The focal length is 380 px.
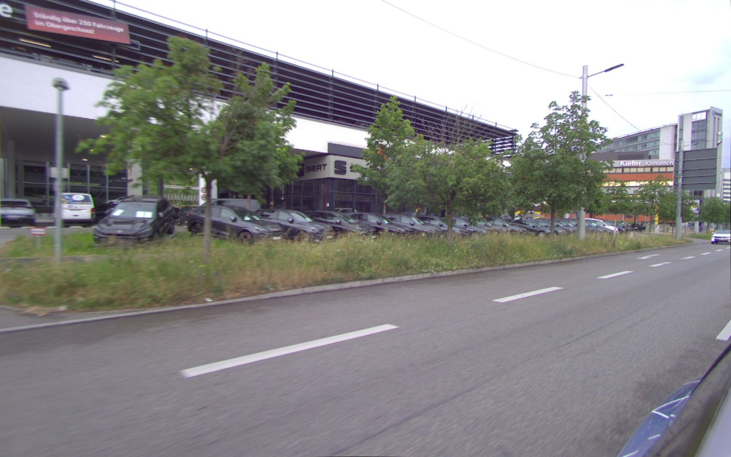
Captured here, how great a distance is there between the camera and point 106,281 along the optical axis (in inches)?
279

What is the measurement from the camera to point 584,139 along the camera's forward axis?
19414mm

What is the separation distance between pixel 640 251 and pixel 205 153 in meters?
26.8

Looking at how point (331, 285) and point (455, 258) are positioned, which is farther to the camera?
point (455, 258)

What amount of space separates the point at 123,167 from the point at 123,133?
94 centimetres

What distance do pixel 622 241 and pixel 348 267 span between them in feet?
72.4

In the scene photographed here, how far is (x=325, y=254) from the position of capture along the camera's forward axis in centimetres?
982

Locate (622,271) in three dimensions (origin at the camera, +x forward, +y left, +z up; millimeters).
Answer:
(12884, -8914, -1557)

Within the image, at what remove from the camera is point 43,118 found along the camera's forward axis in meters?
22.1

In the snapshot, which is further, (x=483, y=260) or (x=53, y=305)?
(x=483, y=260)

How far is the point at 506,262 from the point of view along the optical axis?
14383 mm

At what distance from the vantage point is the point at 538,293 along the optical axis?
8.60m

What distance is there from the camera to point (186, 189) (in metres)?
8.93

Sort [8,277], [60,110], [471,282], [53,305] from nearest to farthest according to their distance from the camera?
[53,305], [8,277], [60,110], [471,282]

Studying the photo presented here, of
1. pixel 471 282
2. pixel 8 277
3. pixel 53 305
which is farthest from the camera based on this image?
pixel 471 282

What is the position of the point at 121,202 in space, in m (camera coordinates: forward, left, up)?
(13.91, 8.81, 0.75)

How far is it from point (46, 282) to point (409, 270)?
8240 mm

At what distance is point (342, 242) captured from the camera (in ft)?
35.1

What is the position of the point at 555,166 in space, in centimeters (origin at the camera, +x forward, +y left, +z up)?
(1897, -979, 278)

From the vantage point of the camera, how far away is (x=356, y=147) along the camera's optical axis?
3382 cm

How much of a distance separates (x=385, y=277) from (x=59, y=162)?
7766 mm

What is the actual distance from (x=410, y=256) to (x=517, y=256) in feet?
20.0

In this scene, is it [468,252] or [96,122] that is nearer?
[96,122]
